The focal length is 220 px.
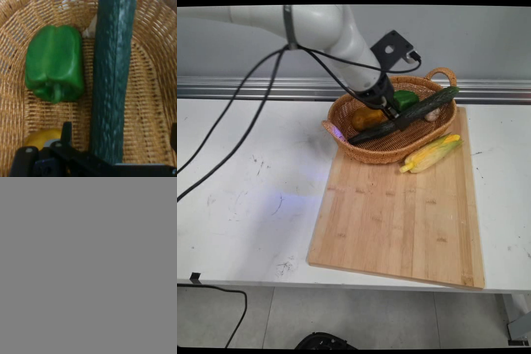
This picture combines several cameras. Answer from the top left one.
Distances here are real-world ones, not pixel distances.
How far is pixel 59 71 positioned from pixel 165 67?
132mm

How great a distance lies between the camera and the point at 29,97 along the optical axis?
0.288m

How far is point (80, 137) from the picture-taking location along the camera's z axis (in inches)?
10.50

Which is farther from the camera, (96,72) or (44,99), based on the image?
(44,99)

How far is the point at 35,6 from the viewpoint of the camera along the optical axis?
0.286m

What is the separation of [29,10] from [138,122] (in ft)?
0.641

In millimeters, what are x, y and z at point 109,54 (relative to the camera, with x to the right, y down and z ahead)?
(20, -33, 215)

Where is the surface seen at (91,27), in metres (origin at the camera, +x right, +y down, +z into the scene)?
(0.004, -0.078, 0.283)

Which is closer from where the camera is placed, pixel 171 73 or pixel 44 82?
pixel 44 82

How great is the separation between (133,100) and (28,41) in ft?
0.526

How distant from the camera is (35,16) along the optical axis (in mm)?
293

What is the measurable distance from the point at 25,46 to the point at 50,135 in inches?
5.30

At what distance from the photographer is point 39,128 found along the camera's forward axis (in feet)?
0.900

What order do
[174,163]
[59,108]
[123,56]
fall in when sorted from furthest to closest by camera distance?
[59,108] → [174,163] → [123,56]

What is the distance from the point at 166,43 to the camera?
272 millimetres

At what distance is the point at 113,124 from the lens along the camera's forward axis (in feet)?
0.705

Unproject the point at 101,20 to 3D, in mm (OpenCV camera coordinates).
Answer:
(13, -67, 220)

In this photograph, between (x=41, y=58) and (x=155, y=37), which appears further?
(x=155, y=37)

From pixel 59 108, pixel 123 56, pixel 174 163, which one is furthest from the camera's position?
pixel 59 108

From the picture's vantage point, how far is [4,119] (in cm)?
26.8

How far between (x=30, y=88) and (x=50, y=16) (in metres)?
0.114

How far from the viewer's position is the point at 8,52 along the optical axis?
0.287 meters

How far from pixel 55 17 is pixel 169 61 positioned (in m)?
0.160
